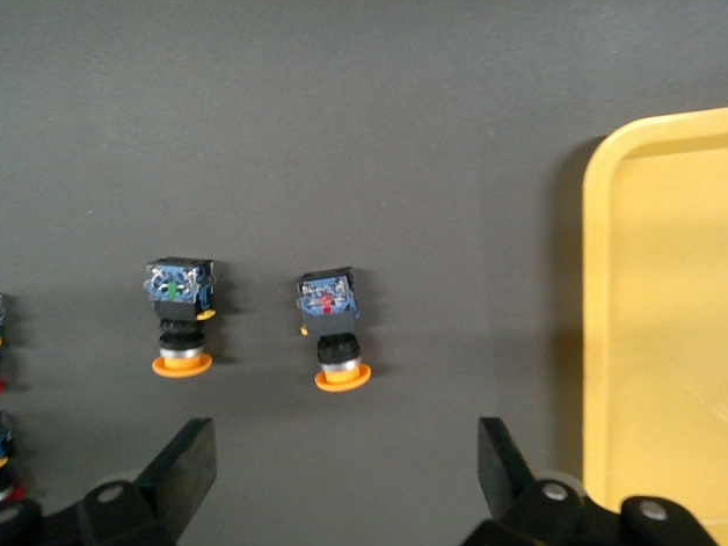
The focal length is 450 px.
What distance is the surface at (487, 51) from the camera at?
27.5 cm.
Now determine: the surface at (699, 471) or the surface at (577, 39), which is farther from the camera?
The surface at (699, 471).
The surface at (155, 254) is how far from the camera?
32.0 cm.
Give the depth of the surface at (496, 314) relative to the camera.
31.5 cm.
